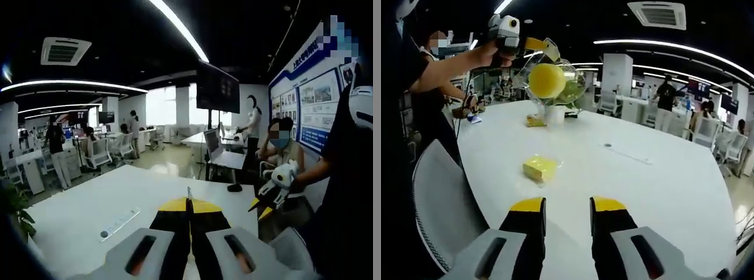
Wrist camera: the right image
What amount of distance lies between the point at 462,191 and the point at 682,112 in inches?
139.33

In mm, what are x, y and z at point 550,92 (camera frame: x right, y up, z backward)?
(-32, 91, -255)

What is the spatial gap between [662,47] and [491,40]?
540.8 cm

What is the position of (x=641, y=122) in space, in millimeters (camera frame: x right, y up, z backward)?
(1841, 424, -3081)

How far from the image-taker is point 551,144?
2.152 ft

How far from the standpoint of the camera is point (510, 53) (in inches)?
10.81

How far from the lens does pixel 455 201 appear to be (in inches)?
9.98

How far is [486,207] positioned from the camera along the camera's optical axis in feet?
0.948

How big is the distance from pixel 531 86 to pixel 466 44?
231.9 cm

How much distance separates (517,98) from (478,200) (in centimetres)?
550.5

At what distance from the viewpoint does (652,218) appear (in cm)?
27.1

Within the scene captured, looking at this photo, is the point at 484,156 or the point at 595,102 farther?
the point at 595,102

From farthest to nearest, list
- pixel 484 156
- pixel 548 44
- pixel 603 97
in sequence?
pixel 603 97 → pixel 484 156 → pixel 548 44

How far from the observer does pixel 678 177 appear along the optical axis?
40.9 cm

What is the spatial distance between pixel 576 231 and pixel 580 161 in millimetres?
297

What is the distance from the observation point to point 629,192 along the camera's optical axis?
370 millimetres

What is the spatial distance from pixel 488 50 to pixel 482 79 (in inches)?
234.44

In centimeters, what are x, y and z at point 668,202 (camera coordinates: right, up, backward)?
(30.6, -19.3, -30.7)

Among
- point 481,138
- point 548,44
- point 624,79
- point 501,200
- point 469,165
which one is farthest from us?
point 624,79

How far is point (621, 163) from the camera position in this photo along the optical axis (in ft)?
1.720

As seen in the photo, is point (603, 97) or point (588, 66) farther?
point (588, 66)

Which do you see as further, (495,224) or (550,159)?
(550,159)

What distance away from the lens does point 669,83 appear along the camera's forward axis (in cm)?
204.2
